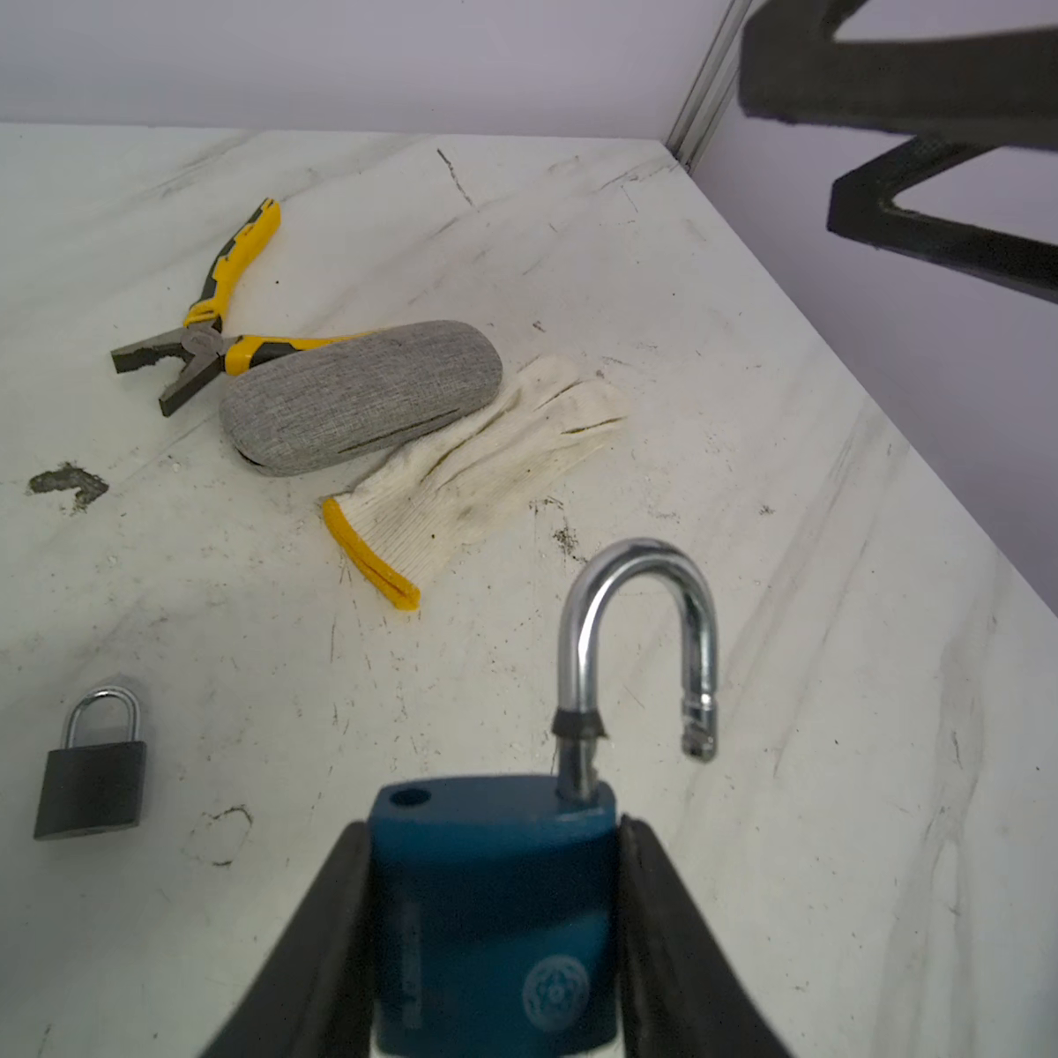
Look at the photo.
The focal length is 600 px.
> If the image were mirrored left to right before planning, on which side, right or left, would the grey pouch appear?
right
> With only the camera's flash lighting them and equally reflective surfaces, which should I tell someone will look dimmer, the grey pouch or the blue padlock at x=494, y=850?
the grey pouch
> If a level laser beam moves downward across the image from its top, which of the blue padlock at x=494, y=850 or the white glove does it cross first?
the white glove
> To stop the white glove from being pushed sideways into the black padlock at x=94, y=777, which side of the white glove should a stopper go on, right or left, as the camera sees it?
left
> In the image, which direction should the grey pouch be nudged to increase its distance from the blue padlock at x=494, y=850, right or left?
left
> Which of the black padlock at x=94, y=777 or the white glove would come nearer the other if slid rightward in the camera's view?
the black padlock
